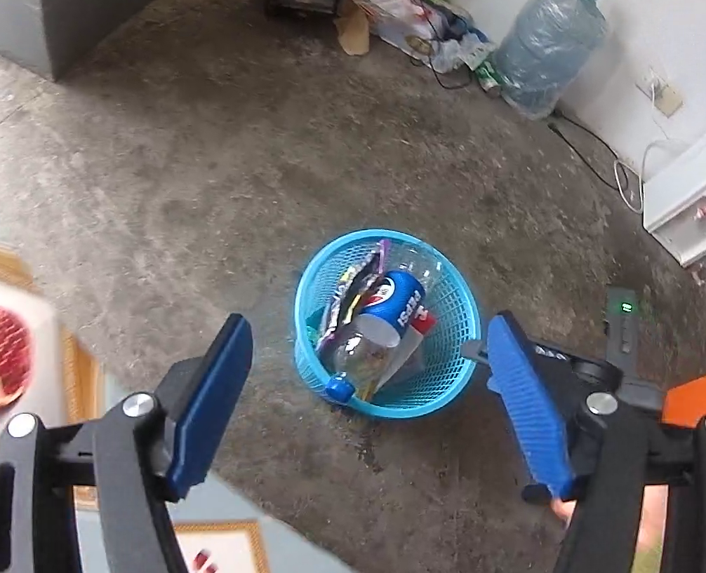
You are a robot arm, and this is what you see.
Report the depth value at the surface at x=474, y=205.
The surface at x=474, y=205 appears at a camera distance of 95.6 cm.
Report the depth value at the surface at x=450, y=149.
The surface at x=450, y=149 appears at a camera distance of 100.0 cm.
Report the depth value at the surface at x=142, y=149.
The surface at x=142, y=149 appears at a camera distance of 73.0 cm.
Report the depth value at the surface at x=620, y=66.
The surface at x=620, y=66 appears at a camera distance of 108.1 cm.
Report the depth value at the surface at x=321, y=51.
The surface at x=321, y=51 appears at a camera distance of 98.3 cm.
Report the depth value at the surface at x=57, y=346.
The surface at x=57, y=346 appears at a camera distance of 18.5 cm.
